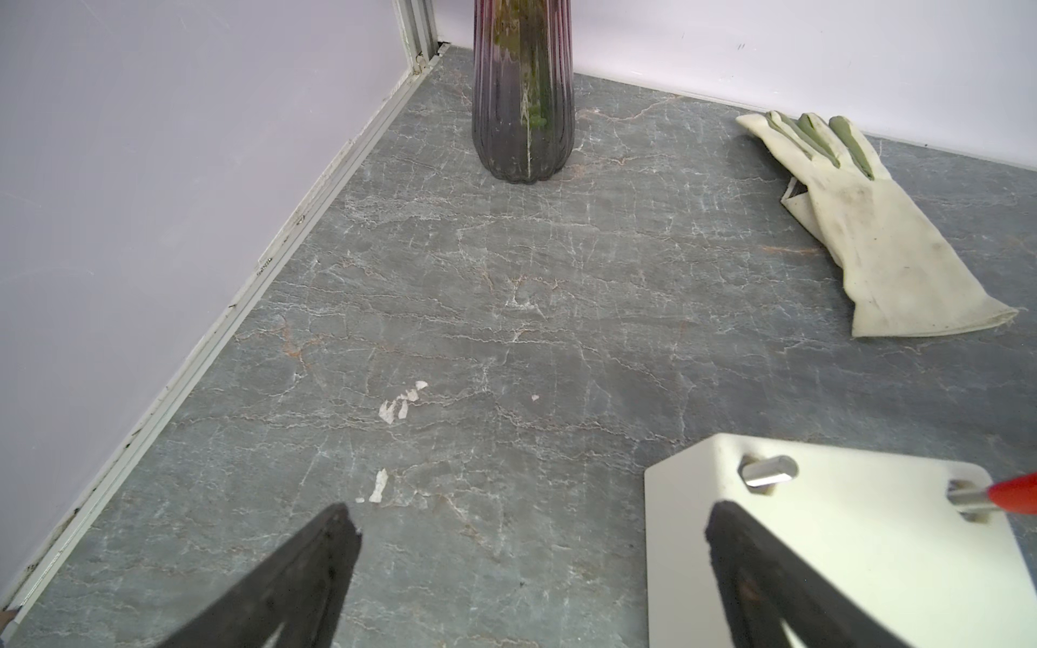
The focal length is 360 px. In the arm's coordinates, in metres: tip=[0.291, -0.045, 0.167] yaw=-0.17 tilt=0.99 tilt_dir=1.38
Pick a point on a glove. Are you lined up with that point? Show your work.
Glove: pixel (913, 289)
Where the gripper would land if lowered straight down: (515, 534)
Error right in the image ≈ 0.331 m
Error up in the image ≈ 0.168 m
Image right, in the arm's axes = (cos(yaw), sin(yaw)) = (cos(-0.17), sin(-0.17)) = (0.986, -0.169)
Image up, in the arm's axes = (-sin(yaw), cos(yaw)) = (0.169, 0.986)
Move = error right × image right + error up × image up = 0.331 × (0.986, -0.169) + 0.168 × (0.169, 0.986) = (0.355, 0.110) m
New position = tip + move = (0.291, -0.045) + (0.355, 0.110) = (0.646, 0.065) m
Length of the move = √(0.355² + 0.110²) = 0.372 m
Lined up (within 0.02 m)? 0.372 ≥ 0.02, so no
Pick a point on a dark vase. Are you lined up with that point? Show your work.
Dark vase: pixel (524, 115)
Where the gripper would land if lowered straight down: (515, 534)
Error right in the image ≈ 0.004 m
Error up in the image ≈ 0.309 m
Image right, in the arm's axes = (cos(yaw), sin(yaw)) = (cos(-0.17), sin(-0.17)) = (0.986, -0.169)
Image up, in the arm's axes = (-sin(yaw), cos(yaw)) = (0.169, 0.986)
Move = error right × image right + error up × image up = 0.004 × (0.986, -0.169) + 0.309 × (0.169, 0.986) = (0.056, 0.304) m
New position = tip + move = (0.291, -0.045) + (0.056, 0.304) = (0.347, 0.259) m
Length of the move = √(0.056² + 0.304²) = 0.309 m
Lined up (within 0.02 m)? 0.309 ≥ 0.02, so no
